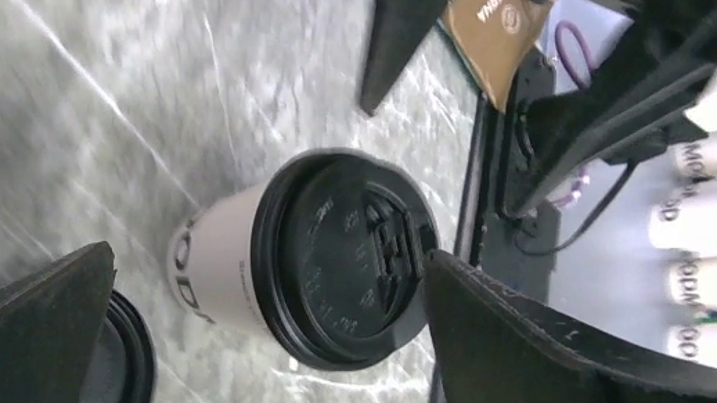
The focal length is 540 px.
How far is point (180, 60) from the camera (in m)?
0.307
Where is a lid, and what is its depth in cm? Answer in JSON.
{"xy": [118, 385], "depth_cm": 25.8}
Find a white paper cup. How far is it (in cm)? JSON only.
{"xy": [706, 158], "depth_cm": 80.2}
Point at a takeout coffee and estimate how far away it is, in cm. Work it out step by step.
Position in the image: (309, 261)
Edge pixels: (273, 338), (354, 152)
Apparent size = sqrt((354 - 273)^2 + (338 - 152)^2) = 203 px
Actual size ≈ 7.8 cm
Distance from the camera = focal length * actual size / apparent size = 540 * 7.8 / 203 = 20.7 cm
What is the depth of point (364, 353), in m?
0.205
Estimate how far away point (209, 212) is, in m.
0.265
